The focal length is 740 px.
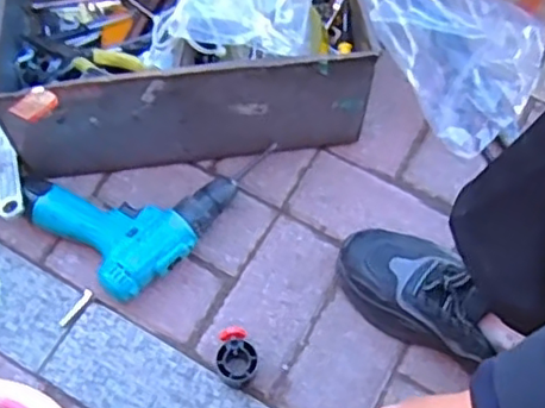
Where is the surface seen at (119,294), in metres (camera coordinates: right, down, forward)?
(-0.164, 0.097, 0.784)

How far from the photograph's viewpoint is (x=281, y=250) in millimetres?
849

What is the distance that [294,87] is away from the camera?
2.544 ft

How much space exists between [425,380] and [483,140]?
29.7 cm

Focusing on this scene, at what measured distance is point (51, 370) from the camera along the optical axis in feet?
2.54

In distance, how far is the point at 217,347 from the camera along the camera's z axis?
0.80 m

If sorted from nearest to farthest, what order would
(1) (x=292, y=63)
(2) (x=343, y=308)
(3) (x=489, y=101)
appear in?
1. (1) (x=292, y=63)
2. (2) (x=343, y=308)
3. (3) (x=489, y=101)

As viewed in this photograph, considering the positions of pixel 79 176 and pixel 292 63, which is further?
pixel 79 176

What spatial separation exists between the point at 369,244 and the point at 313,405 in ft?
0.59

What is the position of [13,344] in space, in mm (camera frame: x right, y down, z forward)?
(-278, 151, 783)

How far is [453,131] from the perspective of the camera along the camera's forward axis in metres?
0.90

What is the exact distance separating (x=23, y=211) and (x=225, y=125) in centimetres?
23.8

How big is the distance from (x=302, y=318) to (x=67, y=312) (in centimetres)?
25.9

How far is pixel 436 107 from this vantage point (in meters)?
0.91

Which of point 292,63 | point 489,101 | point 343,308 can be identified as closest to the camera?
point 292,63

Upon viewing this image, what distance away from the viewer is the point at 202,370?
78.5 cm

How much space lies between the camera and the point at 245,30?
29.00 inches

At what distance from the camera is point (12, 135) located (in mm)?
777

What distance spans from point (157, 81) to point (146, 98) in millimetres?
25

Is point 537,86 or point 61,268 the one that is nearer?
point 61,268

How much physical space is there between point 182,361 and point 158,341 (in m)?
0.03

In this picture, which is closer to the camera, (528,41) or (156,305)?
(156,305)

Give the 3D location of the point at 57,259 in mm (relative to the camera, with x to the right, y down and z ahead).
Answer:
(-244, 63, 830)
